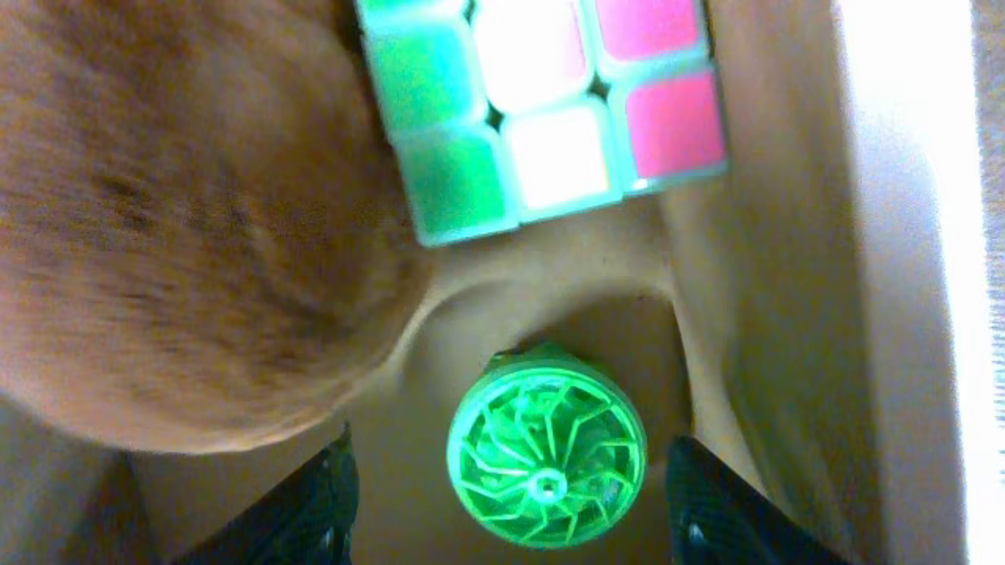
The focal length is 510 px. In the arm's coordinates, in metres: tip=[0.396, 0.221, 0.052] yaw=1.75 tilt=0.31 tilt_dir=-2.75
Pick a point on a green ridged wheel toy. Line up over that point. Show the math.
Green ridged wheel toy: pixel (545, 444)
Going straight down, the gripper lands at: (506, 403)
Offset right in the image ≈ 0.010 m
Offset up in the image ≈ -0.010 m
Image right, in the arm's axes = (cos(yaw), sin(yaw)) = (cos(1.75), sin(1.75)) = (-0.178, 0.984)
Image up, in the arm's axes = (-sin(yaw), cos(yaw)) = (-0.984, -0.178)
Move = offset right × image right + offset up × image up = 0.010 × (-0.178, 0.984) + (-0.010) × (-0.984, -0.178) = (0.008, 0.012) m
Target = tip + move = (0.396, 0.221) + (0.008, 0.012) = (0.404, 0.233) m
Length of the move = √(0.008² + 0.012²) = 0.014 m
Lined up to begin with (within 0.02 m)? 0.014 < 0.02, so yes
